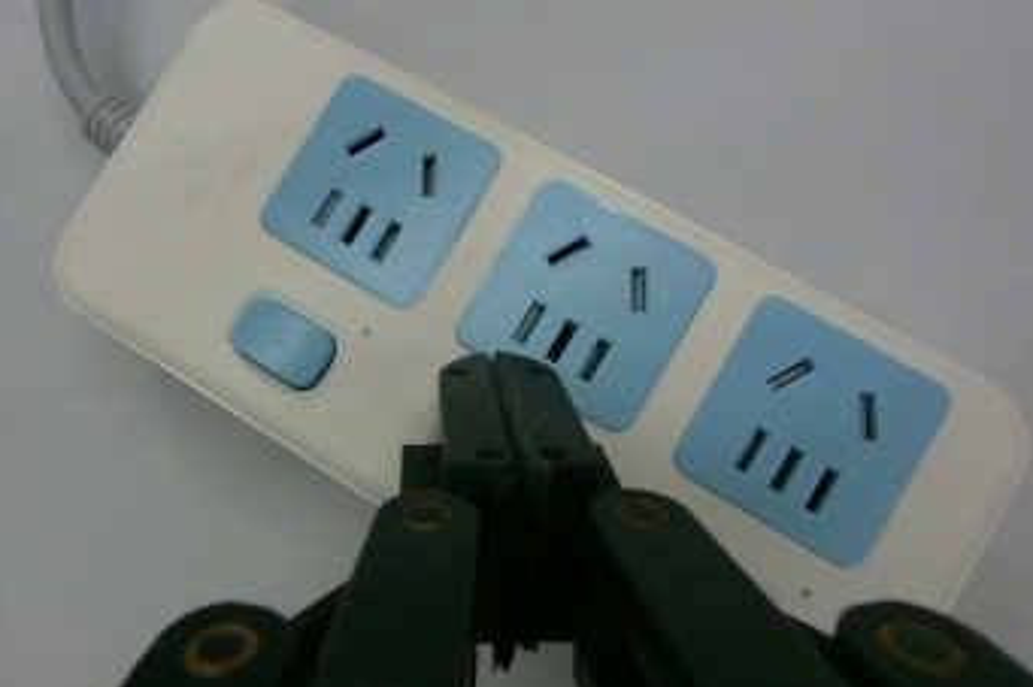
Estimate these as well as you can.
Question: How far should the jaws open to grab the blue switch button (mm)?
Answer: 11 millimetres.

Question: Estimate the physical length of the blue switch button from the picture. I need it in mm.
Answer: 18 millimetres.

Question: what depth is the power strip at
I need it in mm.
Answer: 119 millimetres.

